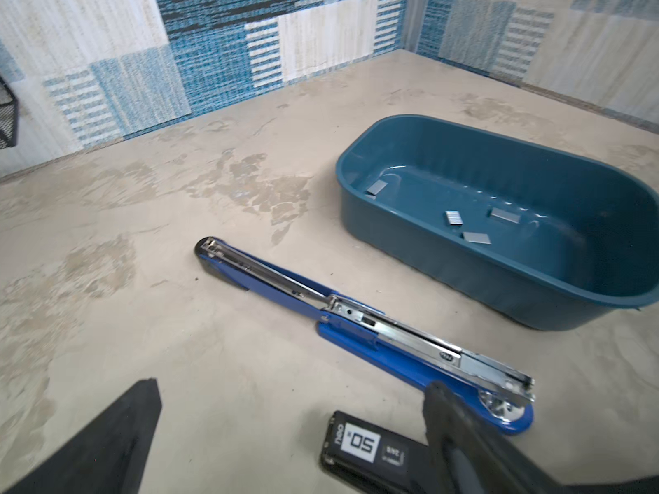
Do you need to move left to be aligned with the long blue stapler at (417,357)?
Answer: no
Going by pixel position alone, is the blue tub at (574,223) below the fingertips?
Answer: no
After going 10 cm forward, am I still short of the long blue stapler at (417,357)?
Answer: no
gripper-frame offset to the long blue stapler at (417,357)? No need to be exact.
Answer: right: 9 cm, down: 7 cm, forward: 8 cm
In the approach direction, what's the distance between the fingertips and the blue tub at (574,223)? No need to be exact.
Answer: 19 cm
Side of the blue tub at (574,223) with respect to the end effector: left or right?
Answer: right
